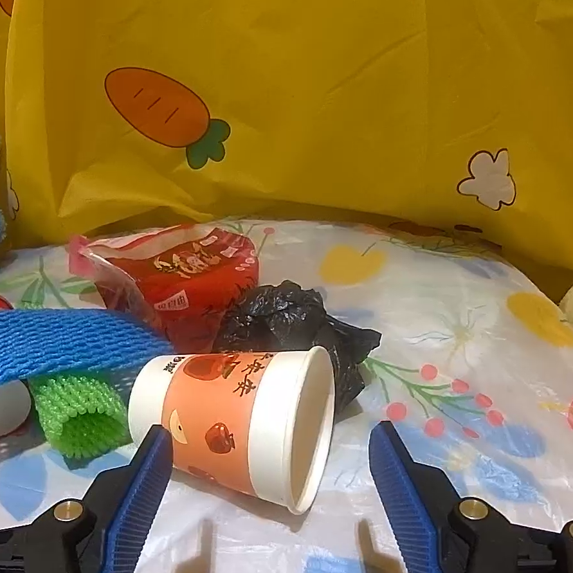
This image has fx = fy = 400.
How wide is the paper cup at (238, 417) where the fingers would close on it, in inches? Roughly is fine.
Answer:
Roughly 2 inches.
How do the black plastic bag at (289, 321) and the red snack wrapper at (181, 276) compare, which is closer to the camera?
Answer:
The black plastic bag.
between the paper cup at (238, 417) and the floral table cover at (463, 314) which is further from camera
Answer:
The floral table cover.
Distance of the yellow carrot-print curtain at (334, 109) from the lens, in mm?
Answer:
Roughly 312 millimetres.
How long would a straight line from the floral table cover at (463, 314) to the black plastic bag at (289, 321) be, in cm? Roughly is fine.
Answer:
Roughly 16 centimetres.
